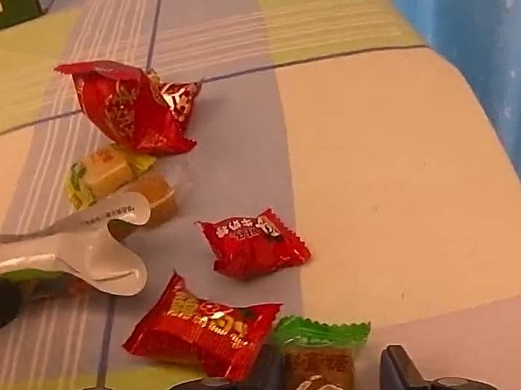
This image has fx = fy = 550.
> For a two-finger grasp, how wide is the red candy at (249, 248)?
2.1 cm
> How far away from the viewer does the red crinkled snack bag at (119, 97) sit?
22.5 cm
